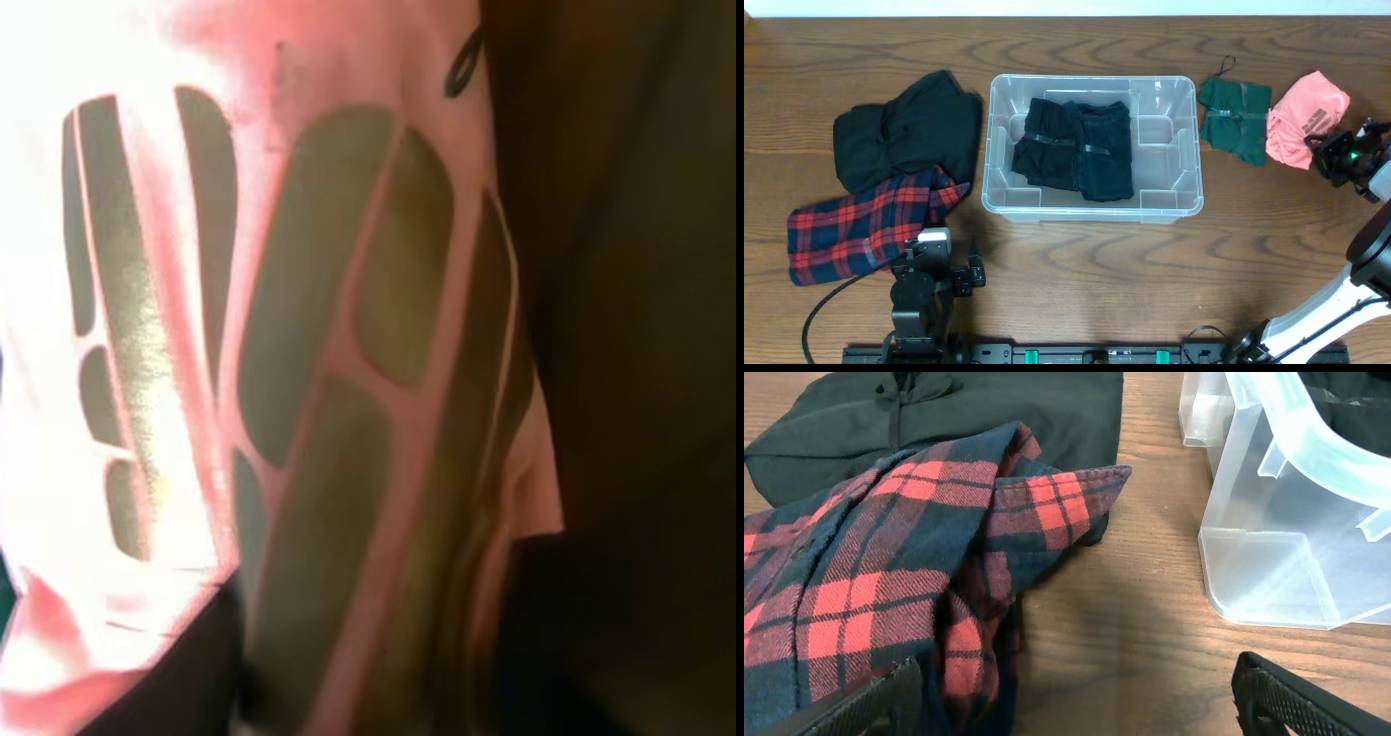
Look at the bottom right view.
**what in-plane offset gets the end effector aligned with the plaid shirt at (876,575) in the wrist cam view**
left by 6.9 centimeters, up by 1.4 centimeters

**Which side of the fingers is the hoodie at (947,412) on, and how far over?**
left by 9.3 centimeters

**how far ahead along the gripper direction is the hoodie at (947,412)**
about 19.8 centimeters

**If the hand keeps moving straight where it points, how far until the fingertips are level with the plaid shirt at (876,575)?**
about 3.2 centimeters

